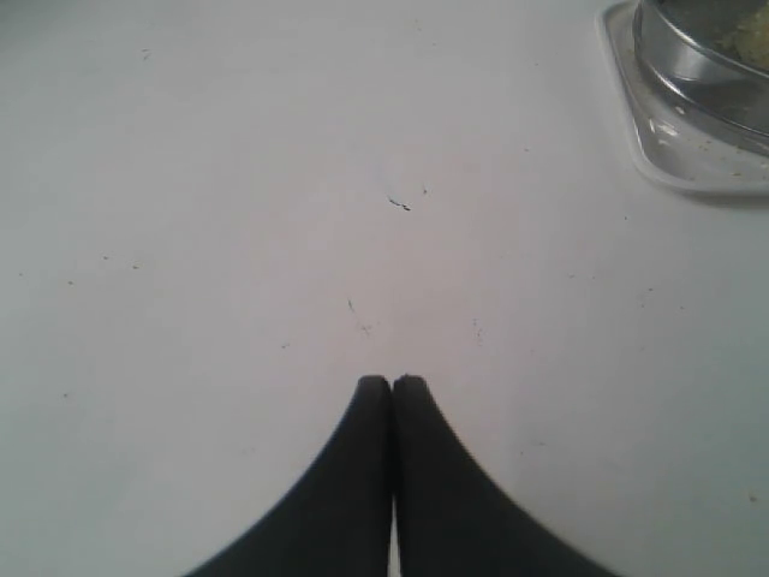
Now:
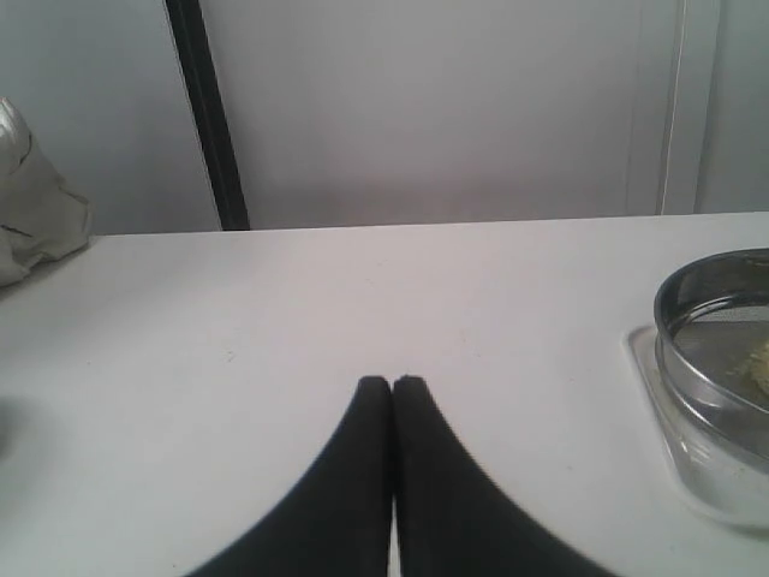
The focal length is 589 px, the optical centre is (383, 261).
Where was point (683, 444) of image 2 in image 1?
[650, 122]
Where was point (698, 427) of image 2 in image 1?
[670, 103]
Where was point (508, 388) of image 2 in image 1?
[467, 78]
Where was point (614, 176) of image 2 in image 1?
out of view
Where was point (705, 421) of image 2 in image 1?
[680, 94]
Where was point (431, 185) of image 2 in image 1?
out of view
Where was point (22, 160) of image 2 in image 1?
out of view
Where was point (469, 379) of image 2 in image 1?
[423, 70]
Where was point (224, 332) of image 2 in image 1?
[135, 30]
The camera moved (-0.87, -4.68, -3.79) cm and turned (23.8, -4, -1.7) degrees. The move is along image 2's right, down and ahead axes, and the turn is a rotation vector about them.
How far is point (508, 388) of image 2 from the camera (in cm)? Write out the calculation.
In image 1: (467, 78)
Lens distortion: small
With the camera's turn undone = (467, 78) rotated by (-23.8, 4, 1.7) degrees = (508, 331)
Shift in y = 331 - 388 = -57 px
Pixels from centre = 331 - 261 = 70 px
Depth = (focal length * move down - pixels from centre * move ahead) / shift = (589 * (-4.68) - 70 * (-3.79)) / (-57) = (-2756.52 - (-265.3)) / (-57) = -2491.22 / (-57) = 43.7 cm
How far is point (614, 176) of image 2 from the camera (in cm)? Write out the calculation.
In image 1: out of view, so can't triangulate
Depth ≈ 95.4 cm
